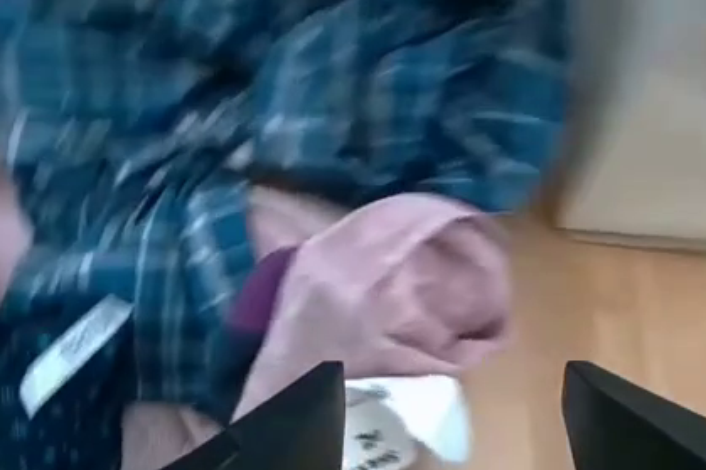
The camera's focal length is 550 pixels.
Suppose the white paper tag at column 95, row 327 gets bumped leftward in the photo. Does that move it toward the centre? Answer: No
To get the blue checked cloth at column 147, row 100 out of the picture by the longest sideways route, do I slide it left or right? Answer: Right
